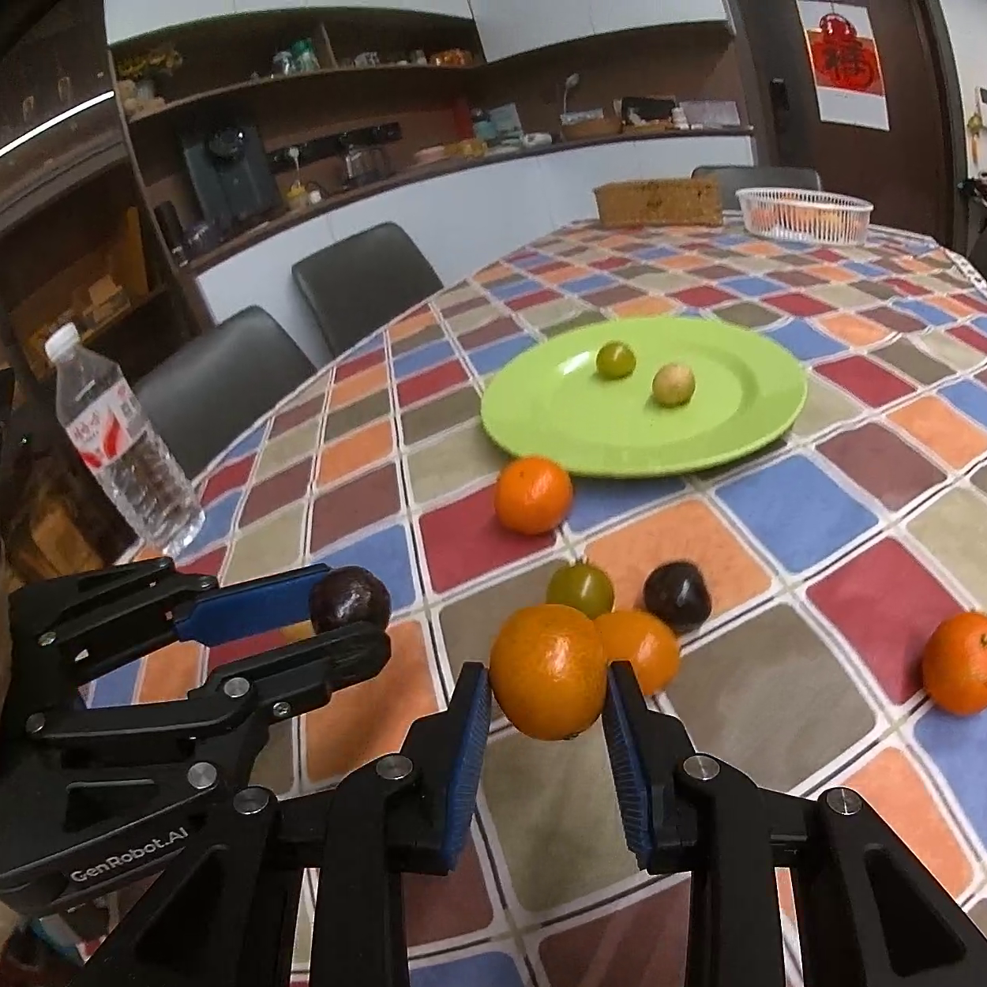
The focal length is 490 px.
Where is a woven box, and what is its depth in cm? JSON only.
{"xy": [658, 202], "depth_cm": 78.5}
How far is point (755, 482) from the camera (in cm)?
24.7
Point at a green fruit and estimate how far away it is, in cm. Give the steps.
Position in the image: (580, 587)
Edge pixels: (552, 577), (614, 599)
Span in pixels = √((614 − 552)² + (599 − 577)²) = 66 px
Physical span ≈ 2.7 cm
Depth = focal length × physical span ÷ span in pixels = 490 × 2.7 ÷ 66 = 20.0 cm
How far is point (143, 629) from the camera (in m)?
0.114
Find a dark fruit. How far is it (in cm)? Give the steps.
Position in the image: (677, 594)
Edge pixels: (650, 573), (709, 617)
Span in pixels = √((709 − 650)² + (617 − 573)²) = 74 px
Physical span ≈ 2.9 cm
Depth = focal length × physical span ÷ span in pixels = 490 × 2.9 ÷ 74 = 19.2 cm
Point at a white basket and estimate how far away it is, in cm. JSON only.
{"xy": [804, 214], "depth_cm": 60.3}
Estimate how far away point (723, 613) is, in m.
0.195
